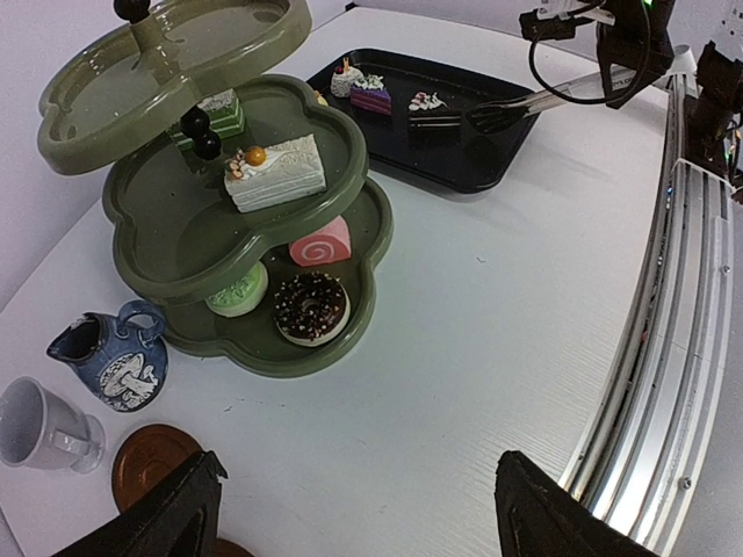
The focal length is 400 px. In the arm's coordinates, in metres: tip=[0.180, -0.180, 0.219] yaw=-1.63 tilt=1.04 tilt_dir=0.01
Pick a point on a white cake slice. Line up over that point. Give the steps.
White cake slice: pixel (285, 173)
Spot straight below the gripper: (394, 494)
Offset right in the picture ≈ -0.058 m
Offset up in the picture ≈ 0.187 m
Picture right, in the arm's axes = (cos(yaw), sin(yaw)) = (cos(-1.63), sin(-1.63)) = (-0.059, -0.998)
Picture up, in the arm's axes = (-sin(yaw), cos(yaw)) = (0.998, -0.059)
Move = offset right × picture right + offset up × picture up = -0.058 × (-0.059, -0.998) + 0.187 × (0.998, -0.059) = (0.190, 0.047) m
Target = tip + move = (0.180, -0.180) + (0.190, 0.047) = (0.370, -0.133) m
Length of the move = √(0.190² + 0.047²) = 0.196 m
Lined up already (within 0.02 m)? 0.196 ≥ 0.02, so no
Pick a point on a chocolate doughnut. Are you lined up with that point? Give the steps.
Chocolate doughnut: pixel (314, 304)
Spot straight below the gripper: (394, 494)
Offset right in the picture ≈ -0.065 m
Offset up in the picture ≈ 0.159 m
Picture right, in the arm's axes = (cos(yaw), sin(yaw)) = (cos(-1.63), sin(-1.63)) = (-0.059, -0.998)
Picture up, in the arm's axes = (-sin(yaw), cos(yaw)) = (0.998, -0.059)
Move = offset right × picture right + offset up × picture up = -0.065 × (-0.059, -0.998) + 0.159 × (0.998, -0.059) = (0.163, 0.055) m
Target = tip + move = (0.180, -0.180) + (0.163, 0.055) = (0.343, -0.125) m
Length of the move = √(0.163² + 0.055²) = 0.172 m
Lined up (within 0.02 m)? 0.172 ≥ 0.02, so no
